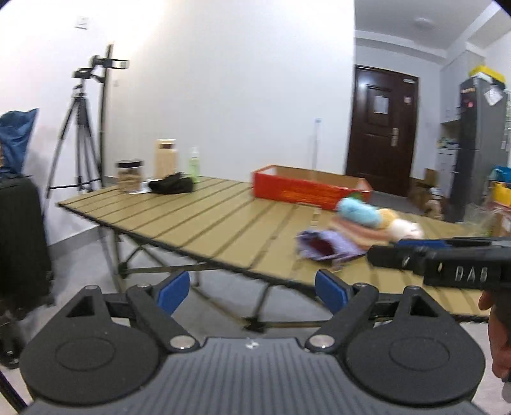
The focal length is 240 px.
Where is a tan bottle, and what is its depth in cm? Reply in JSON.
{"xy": [165, 157], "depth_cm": 79.4}
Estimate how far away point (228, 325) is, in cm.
82.9
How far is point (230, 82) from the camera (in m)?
1.84
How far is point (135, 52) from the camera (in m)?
2.13
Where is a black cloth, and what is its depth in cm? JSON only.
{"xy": [172, 184], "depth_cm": 65.2}
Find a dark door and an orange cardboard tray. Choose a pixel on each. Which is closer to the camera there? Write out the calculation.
Dark door: at (381, 131), depth ≈ 332.2 cm
Orange cardboard tray: at (306, 188), depth ≈ 61.9 cm
Comparison: 61.9 < 332.2
Answer: orange cardboard tray
